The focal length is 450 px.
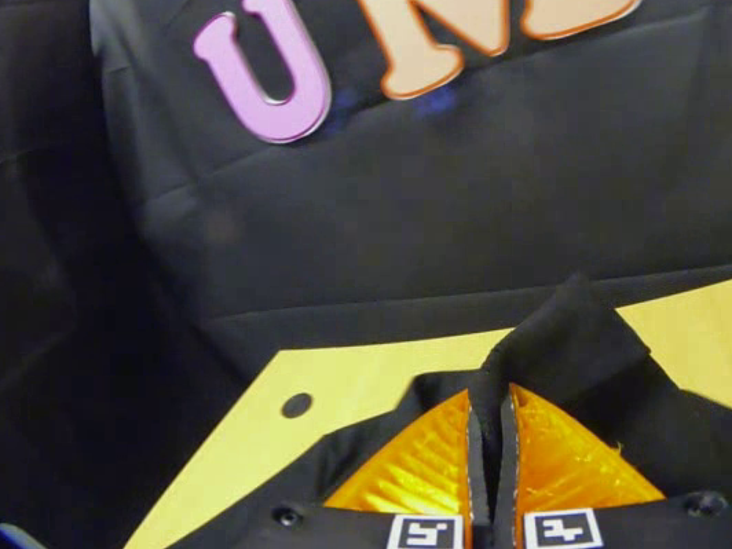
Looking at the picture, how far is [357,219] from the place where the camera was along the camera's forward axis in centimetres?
72.3

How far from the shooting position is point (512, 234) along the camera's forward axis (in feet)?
1.96

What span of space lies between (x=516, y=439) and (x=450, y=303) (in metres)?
0.62

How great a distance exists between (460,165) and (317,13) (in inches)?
13.04

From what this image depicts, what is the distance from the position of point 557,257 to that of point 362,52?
423mm

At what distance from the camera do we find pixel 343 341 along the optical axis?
0.90 meters

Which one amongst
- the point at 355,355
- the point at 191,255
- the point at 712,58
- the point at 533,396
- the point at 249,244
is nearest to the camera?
the point at 533,396

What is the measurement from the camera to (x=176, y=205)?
36.93 inches

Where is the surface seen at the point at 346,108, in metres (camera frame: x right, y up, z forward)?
(-0.038, 0.270, 0.618)

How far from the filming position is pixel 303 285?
34.19 inches

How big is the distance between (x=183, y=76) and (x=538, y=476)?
0.89 m

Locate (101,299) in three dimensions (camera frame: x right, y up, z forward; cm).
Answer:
(-62.4, -8.0, 91.4)

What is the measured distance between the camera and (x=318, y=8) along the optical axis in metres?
0.54

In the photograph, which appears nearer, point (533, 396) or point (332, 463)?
point (533, 396)

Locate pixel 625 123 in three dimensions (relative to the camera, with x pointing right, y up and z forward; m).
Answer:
(0.295, 0.200, 0.436)

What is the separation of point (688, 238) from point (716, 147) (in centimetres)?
14.1

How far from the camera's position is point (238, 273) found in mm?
936

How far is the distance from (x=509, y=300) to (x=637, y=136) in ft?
1.09

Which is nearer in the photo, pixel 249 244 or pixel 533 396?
pixel 533 396

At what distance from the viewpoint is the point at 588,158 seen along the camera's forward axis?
0.49 metres

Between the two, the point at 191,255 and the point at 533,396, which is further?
the point at 191,255

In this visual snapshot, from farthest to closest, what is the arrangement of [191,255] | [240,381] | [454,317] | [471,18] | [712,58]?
[240,381] → [191,255] → [454,317] → [471,18] → [712,58]

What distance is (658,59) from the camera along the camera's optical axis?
1.222 feet
